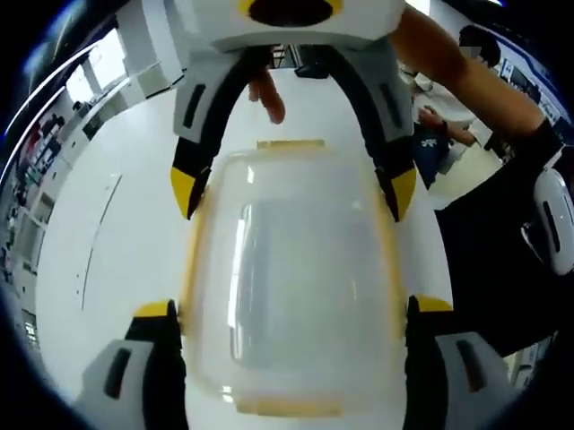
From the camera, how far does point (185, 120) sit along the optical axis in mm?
87

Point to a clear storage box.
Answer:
(291, 269)

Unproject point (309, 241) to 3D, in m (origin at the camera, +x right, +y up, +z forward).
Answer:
(0.019, -0.030, 0.202)

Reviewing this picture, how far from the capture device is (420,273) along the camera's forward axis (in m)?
0.173

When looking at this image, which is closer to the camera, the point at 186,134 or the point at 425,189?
the point at 186,134

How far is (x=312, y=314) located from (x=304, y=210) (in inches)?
4.56

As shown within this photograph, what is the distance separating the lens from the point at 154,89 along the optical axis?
8.110 ft

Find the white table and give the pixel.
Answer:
(108,233)

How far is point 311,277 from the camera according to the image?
0.182 meters

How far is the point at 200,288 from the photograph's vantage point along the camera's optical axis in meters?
0.177

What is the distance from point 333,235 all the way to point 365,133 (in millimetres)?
126

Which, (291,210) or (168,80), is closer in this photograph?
(291,210)

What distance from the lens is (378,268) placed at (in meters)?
0.182

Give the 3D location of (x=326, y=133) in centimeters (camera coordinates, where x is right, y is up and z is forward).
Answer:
(5.7, 13.4, 29.0)

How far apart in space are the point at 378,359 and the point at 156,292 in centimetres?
25.8

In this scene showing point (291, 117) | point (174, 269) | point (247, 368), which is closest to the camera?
point (247, 368)

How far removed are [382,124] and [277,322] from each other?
0.182 m

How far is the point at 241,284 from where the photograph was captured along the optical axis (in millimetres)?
180

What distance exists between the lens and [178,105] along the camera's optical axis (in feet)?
0.269
